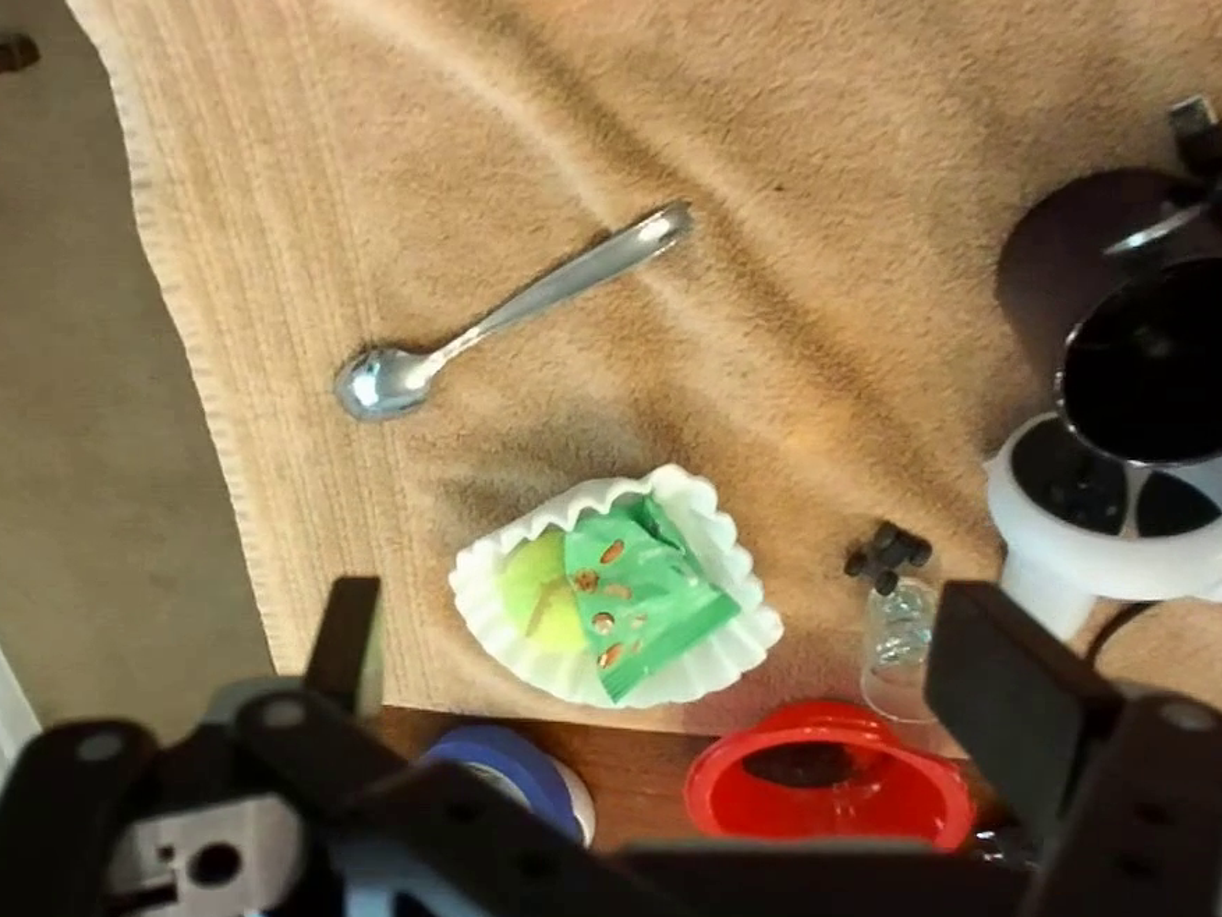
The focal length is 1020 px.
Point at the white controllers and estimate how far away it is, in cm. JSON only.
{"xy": [1116, 563], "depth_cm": 39.0}
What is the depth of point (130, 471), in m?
1.685
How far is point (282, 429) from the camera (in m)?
0.563
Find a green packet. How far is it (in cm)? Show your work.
Position in the image: (662, 612)
Endpoints: (580, 623), (687, 546)
Size in the image = sqrt((687 - 580)^2 + (623 - 546)^2) = 132 px
True size ≈ 6.6 cm
Distance = focal length * true size / size in the image = 1020 * 6.6 / 132 = 51.0 cm
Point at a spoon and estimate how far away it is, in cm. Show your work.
Position in the image: (542, 293)
Endpoints: (341, 402), (679, 239)
Size in the image = sqrt((679 - 341)^2 + (402 - 239)^2) = 375 px
True size ≈ 19.0 cm
Distance = focal length * true size / size in the image = 1020 * 19.0 / 375 = 51.7 cm
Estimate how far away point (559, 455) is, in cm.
52.9
